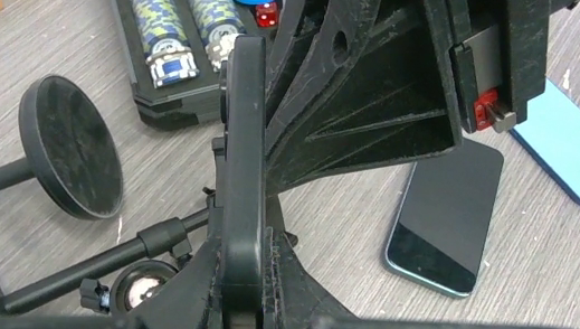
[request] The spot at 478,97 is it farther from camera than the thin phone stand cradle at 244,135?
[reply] yes
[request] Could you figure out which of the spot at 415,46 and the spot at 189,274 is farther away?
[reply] the spot at 415,46
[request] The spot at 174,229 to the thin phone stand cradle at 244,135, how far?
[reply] 10.2 in
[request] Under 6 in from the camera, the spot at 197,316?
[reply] yes
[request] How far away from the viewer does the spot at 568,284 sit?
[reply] 15.3 in
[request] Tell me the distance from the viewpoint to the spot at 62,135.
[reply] 13.0 in
